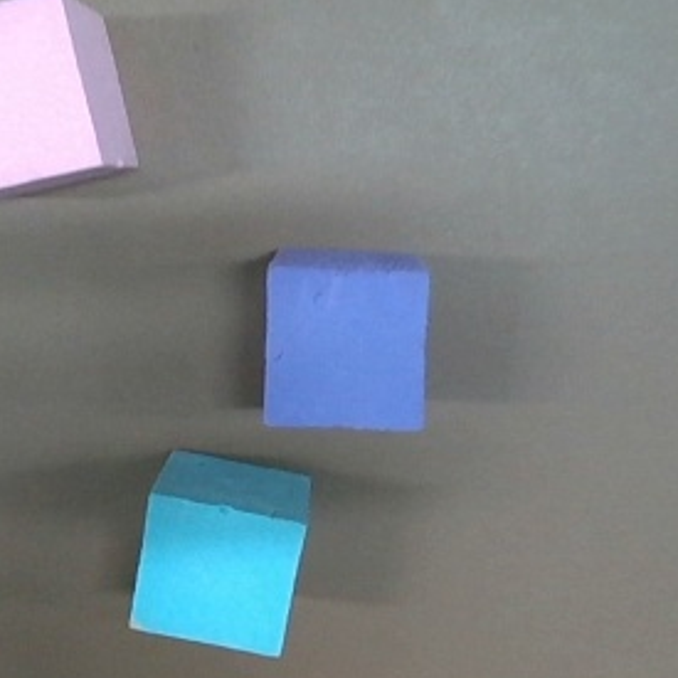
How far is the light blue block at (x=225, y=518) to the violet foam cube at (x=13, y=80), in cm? 17.2 cm
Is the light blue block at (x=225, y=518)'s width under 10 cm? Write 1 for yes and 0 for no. 1
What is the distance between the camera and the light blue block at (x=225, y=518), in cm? 36.3 cm
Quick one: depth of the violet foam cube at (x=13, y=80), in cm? 32.1 cm
